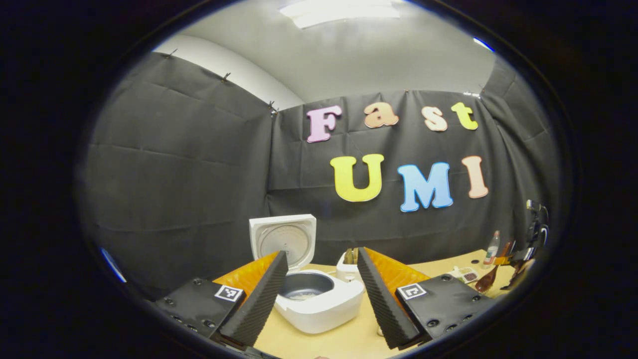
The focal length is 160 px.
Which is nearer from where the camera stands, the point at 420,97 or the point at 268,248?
the point at 268,248

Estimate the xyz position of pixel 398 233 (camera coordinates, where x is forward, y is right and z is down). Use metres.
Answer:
(0.831, 0.464, 0.349)

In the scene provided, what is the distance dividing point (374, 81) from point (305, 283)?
312.1cm

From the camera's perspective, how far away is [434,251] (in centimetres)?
69.1

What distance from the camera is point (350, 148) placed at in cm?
104.2

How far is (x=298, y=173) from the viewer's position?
3.786 ft

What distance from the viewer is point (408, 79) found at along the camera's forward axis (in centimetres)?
182.0

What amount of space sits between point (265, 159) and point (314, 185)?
50.6 centimetres

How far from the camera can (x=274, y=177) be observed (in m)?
1.230

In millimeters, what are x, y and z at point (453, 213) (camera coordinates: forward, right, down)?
(682, 789, 211)

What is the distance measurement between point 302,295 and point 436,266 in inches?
28.36

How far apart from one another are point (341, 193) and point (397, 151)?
47.4 centimetres

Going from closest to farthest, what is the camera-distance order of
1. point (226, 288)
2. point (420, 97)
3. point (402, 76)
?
point (226, 288) < point (420, 97) < point (402, 76)

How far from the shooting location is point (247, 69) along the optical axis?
1.725 metres

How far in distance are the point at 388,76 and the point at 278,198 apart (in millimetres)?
2694

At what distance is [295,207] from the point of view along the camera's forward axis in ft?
3.629

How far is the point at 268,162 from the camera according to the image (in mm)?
1297

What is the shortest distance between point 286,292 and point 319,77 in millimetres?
3215

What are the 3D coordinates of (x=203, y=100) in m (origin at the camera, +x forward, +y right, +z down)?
(0.682, -0.754, -0.593)

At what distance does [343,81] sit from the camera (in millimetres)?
2326

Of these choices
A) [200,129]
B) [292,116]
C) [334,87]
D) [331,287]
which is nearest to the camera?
[331,287]

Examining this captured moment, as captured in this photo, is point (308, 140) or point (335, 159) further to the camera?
point (308, 140)
